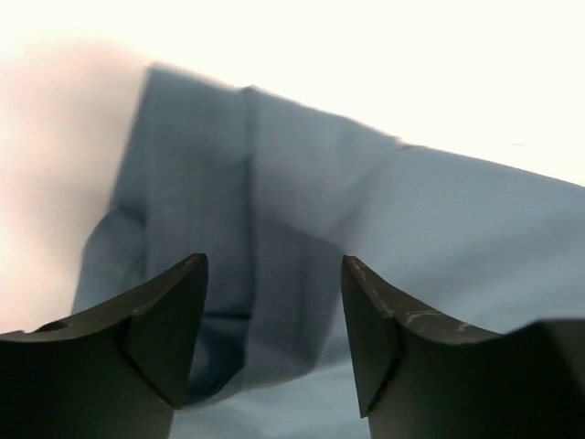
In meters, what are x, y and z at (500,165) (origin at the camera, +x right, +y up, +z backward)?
(0.111, 0.030, -0.183)

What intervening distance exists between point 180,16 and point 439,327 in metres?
0.14

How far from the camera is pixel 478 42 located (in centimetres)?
15.9

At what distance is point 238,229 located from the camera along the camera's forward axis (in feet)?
0.55

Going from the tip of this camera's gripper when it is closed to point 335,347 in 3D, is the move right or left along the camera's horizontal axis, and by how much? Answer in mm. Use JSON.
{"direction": "right", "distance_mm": 31}

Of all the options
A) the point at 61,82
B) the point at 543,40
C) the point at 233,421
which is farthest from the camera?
the point at 233,421

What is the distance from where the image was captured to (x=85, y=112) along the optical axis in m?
0.15

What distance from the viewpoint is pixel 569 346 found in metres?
0.03

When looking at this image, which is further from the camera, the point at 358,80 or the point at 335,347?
the point at 335,347

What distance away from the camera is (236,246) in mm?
171

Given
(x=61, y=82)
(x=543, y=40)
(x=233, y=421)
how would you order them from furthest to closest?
1. (x=233, y=421)
2. (x=543, y=40)
3. (x=61, y=82)

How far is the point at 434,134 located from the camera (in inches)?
6.79

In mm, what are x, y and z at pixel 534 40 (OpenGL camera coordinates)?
(113, 83, -162)

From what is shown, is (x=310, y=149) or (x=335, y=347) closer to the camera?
(x=310, y=149)

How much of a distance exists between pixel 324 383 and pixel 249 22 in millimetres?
183

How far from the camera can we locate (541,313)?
0.708 feet

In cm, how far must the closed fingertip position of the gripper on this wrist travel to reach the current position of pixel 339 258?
4.5

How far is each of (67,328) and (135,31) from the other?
117 mm

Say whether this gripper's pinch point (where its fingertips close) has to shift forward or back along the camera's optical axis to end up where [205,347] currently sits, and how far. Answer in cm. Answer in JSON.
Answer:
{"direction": "forward", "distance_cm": 3.1}

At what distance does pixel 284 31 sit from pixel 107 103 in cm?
7.9

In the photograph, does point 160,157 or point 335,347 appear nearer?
point 160,157

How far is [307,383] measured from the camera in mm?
196

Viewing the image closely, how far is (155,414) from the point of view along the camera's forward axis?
9.2 cm

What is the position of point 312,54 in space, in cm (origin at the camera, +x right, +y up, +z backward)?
(1.1, 7.1, -15.1)

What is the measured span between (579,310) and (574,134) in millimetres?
112

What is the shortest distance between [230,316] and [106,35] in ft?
0.44

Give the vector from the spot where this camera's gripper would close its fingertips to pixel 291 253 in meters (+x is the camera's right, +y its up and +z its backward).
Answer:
(0.008, 0.002, -0.026)
